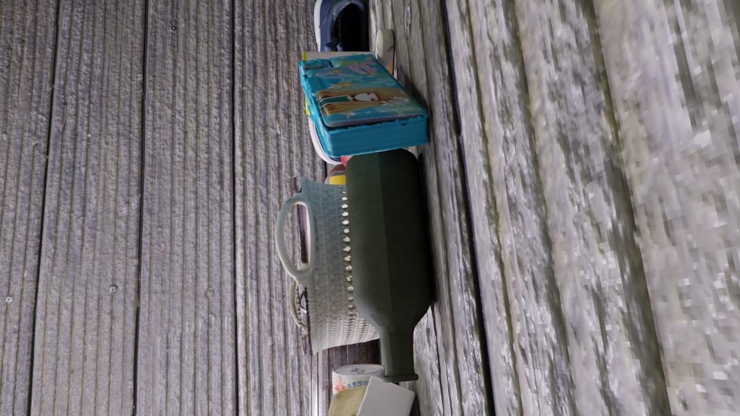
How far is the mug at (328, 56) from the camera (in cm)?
71.1
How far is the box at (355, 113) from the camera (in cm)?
53.9
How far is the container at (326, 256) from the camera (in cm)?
64.2
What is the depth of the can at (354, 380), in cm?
81.7
